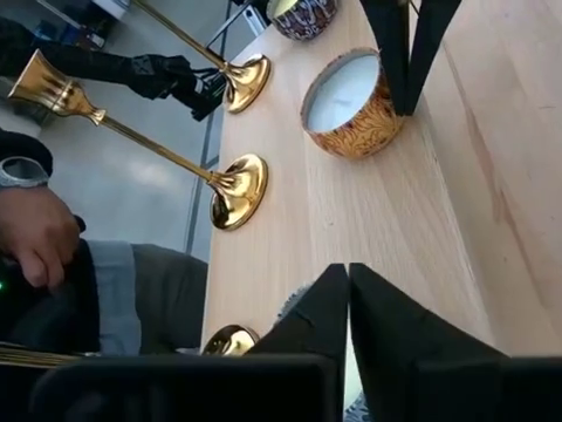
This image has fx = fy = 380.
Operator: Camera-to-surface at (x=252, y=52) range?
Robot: approx. 0.42 m
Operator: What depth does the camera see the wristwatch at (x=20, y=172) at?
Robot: approx. 0.54 m
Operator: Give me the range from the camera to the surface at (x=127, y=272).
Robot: approx. 0.76 m
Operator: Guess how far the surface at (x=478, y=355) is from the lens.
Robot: approx. 0.05 m
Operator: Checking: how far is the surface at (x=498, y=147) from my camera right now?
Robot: approx. 0.32 m
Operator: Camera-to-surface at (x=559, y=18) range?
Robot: approx. 0.33 m
